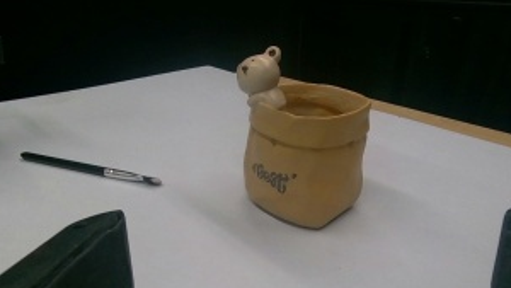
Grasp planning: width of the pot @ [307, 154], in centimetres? Approx. 7.6 centimetres.
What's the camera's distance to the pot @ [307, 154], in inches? Approx. 8.6 inches.
